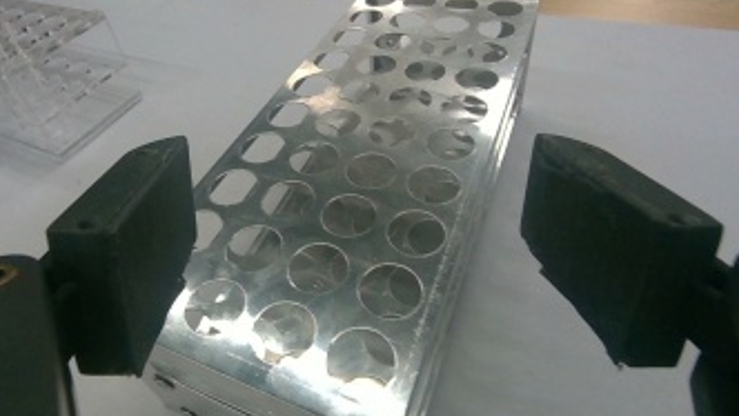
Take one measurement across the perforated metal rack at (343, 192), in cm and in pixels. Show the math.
Actual span ≈ 10.2 cm
Edge pixels: (215, 166), (470, 244)
Span in the image = √((470 − 215)² + (244 − 166)²) = 267 px
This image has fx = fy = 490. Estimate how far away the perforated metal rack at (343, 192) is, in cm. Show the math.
Distance from the camera = focal length × actual span / span in the image = 490 × 10.2 / 267 = 18.7 cm
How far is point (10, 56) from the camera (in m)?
0.297
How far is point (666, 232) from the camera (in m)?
0.068
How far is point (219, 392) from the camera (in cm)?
14.8
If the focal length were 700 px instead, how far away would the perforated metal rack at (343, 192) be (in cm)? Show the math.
Distance from the camera = focal length × actual span / span in the image = 700 × 10.2 / 267 = 26.7 cm
